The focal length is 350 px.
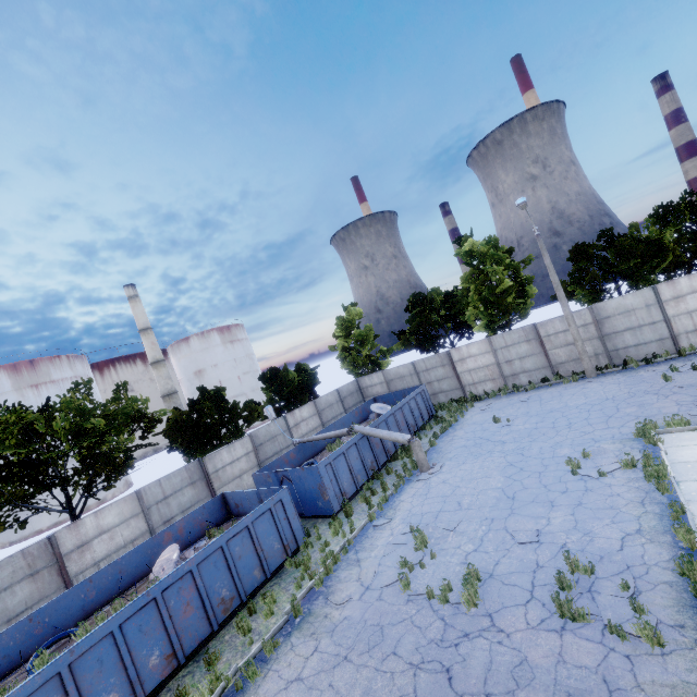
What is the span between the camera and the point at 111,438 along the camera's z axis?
54.0ft

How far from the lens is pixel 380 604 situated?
8617 mm

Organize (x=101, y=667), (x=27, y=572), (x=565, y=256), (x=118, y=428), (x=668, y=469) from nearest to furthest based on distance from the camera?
(x=101, y=667) < (x=668, y=469) < (x=27, y=572) < (x=118, y=428) < (x=565, y=256)

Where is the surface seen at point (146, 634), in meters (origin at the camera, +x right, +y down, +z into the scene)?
(-4.92, 6.96, 8.48)

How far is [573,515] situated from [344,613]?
6.46m

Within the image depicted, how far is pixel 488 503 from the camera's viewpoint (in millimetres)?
11172

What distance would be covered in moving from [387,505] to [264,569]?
16.2 ft

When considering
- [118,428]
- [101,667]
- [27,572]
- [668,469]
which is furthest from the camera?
[118,428]

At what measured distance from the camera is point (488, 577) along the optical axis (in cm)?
820

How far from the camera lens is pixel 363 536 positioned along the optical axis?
12.0m

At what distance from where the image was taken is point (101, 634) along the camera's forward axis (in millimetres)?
7852

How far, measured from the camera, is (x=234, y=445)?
1914 cm

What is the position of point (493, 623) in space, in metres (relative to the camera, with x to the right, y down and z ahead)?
(2.92, 5.53, 7.00)

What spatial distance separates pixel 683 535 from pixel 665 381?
10.9 m

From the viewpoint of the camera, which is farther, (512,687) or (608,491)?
(608,491)

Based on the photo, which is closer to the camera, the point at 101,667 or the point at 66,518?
the point at 101,667

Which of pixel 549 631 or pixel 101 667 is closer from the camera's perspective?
pixel 549 631

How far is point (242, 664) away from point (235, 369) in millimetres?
50891

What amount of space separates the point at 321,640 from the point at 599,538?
22.7 feet

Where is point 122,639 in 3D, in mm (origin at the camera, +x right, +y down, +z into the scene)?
(-5243, 6759, 8086)

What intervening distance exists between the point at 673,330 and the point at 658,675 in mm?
18748

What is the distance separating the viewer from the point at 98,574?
11.4 metres

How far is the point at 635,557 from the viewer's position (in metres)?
7.29
